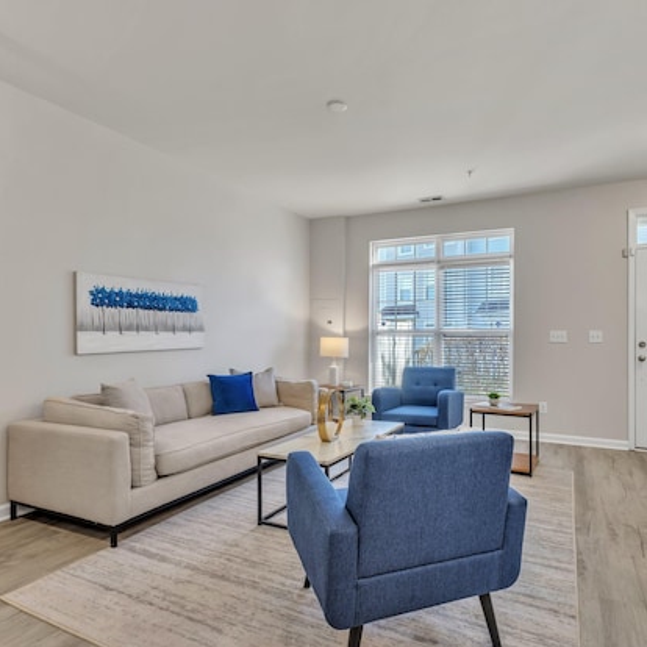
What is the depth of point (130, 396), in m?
2.965
